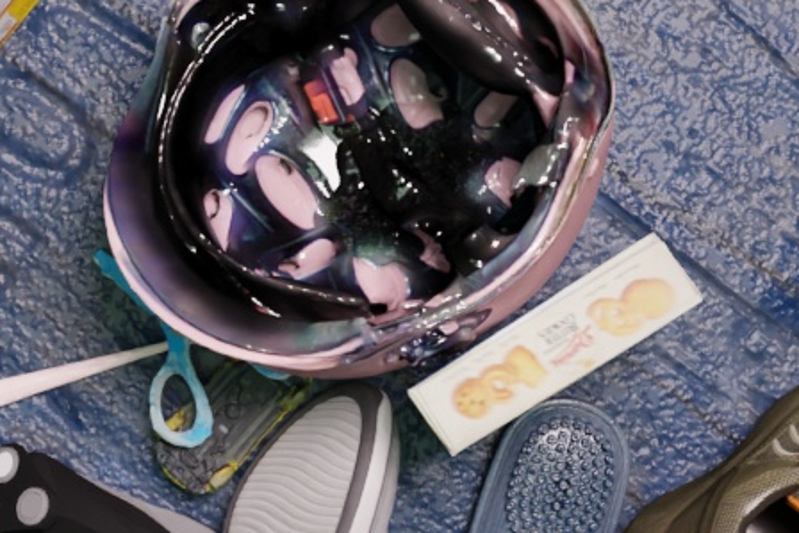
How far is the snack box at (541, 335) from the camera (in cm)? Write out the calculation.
Endpoints: (428, 425), (680, 264)
Physical size ≈ 15.6 cm
Size in the image = sqrt((680 - 428)^2 + (425 - 264)^2) = 299 px
Focal length ≈ 1640 px
Distance from the camera = focal length * physical size / size in the image = 1640 * 15.6 / 299 = 85.6 cm
